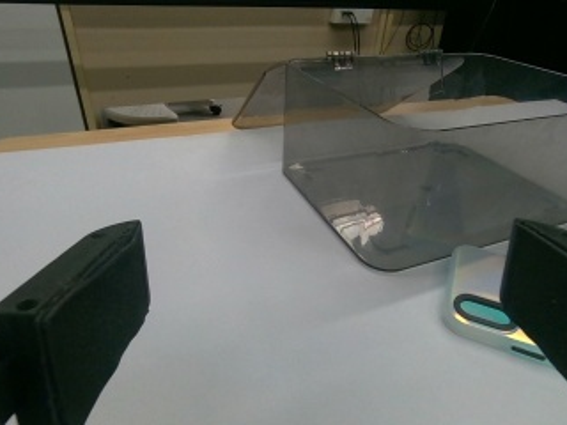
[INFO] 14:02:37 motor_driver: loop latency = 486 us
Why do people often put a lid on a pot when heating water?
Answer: A lid traps heat and steam, so the water boils sooner and uses less energy.
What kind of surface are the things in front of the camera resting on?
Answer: They are resting on a smooth, pale white tabletop.
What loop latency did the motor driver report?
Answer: 486 us
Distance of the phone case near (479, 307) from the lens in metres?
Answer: The phone case near (479, 307) sits about 0.214 m away.
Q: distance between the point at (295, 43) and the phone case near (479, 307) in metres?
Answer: Close to 1.393 m.
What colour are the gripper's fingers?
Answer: Black
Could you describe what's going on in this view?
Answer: A gripper with two dark fingers is held over a pale table. A see-through smoky container with a hinged lid sits towards the right, and a pale, shiny item with a rounded cutout lies in front of it. Behind the table there is a beige wall or cabinet and some cables.
